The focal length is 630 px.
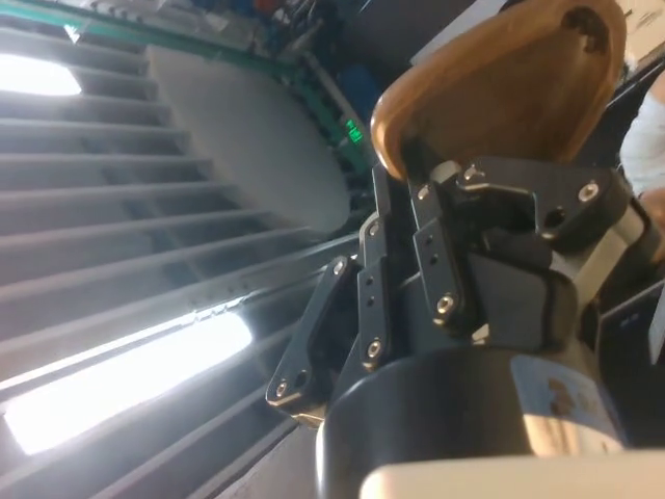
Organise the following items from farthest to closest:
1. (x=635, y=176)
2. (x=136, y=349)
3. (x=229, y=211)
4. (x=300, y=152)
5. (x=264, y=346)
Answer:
(x=300, y=152)
(x=229, y=211)
(x=264, y=346)
(x=136, y=349)
(x=635, y=176)

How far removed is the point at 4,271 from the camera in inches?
83.22

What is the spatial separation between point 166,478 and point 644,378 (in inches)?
89.88

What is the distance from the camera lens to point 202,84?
11.209ft

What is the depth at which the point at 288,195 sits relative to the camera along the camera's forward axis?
337.5cm

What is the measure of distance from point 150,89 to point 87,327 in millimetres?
1558

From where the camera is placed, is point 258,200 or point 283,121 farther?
point 283,121

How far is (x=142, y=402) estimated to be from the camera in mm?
2090

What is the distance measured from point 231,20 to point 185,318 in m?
2.183

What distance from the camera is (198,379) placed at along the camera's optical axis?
7.570 feet

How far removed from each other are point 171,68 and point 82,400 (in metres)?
1.997

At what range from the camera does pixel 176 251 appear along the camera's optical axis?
8.476 feet

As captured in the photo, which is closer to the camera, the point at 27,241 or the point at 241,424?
the point at 27,241

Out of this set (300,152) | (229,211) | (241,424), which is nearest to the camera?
(241,424)

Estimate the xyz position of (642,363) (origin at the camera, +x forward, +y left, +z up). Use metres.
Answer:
(3.201, -1.545, -0.517)

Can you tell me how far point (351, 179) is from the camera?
13.555ft

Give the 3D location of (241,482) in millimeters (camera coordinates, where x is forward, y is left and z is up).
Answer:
(2317, 340, -811)

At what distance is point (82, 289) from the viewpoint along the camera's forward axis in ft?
7.349

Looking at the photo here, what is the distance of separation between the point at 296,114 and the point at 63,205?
1.882 metres

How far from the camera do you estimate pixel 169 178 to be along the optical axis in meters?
2.971

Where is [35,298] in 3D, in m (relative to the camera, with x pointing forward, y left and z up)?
(2.098, 0.984, -0.127)

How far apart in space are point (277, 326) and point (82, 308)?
93.3cm
